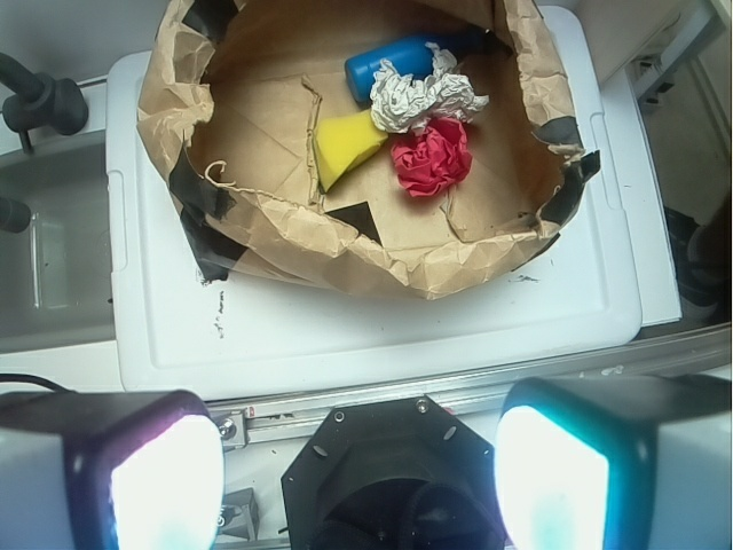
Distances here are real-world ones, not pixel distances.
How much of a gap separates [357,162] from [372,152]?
14mm

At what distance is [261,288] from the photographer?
0.298m

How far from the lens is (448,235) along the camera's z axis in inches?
11.37

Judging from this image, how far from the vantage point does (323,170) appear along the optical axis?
0.277 meters

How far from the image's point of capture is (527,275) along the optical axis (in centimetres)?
29.8

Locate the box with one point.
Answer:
(352, 218)

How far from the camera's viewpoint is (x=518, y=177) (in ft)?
0.922

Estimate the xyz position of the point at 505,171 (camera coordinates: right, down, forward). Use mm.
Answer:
(121, -84, 286)

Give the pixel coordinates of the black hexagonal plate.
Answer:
[389, 470]

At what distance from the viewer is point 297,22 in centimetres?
27.8

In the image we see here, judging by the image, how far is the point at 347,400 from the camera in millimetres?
294

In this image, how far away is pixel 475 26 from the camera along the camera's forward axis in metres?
0.275

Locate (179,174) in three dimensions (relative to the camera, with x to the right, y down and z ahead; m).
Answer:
(-0.088, -0.055, 0.193)

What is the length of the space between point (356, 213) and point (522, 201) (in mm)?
126
